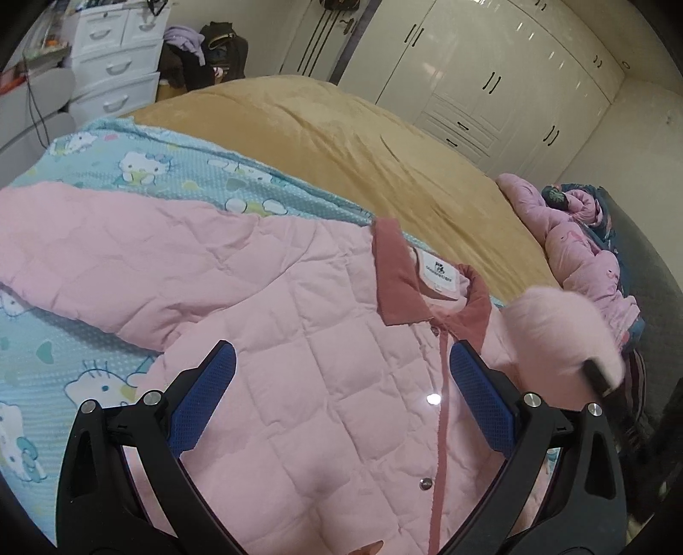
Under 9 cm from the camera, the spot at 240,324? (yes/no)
no
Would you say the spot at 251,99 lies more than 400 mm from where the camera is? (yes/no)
yes
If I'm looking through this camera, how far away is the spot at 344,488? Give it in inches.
6.5 in
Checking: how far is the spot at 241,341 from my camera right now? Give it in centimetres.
20.8 cm
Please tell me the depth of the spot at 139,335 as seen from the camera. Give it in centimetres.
16.8 cm
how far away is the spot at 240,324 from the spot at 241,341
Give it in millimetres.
16 mm
